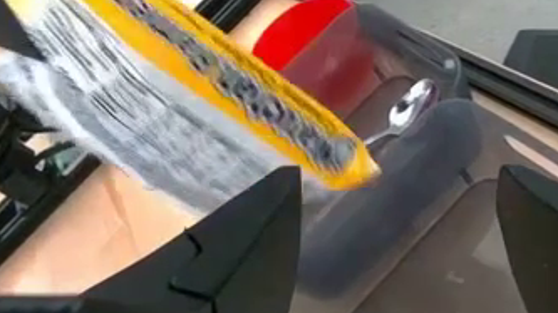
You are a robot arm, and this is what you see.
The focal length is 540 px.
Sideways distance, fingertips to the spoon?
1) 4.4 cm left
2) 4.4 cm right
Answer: 2) 4.4 cm right
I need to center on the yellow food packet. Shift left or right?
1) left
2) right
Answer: 1) left
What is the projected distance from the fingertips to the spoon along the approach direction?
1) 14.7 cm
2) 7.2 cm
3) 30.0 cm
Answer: 3) 30.0 cm
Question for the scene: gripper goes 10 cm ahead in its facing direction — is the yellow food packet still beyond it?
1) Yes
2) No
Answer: 2) No
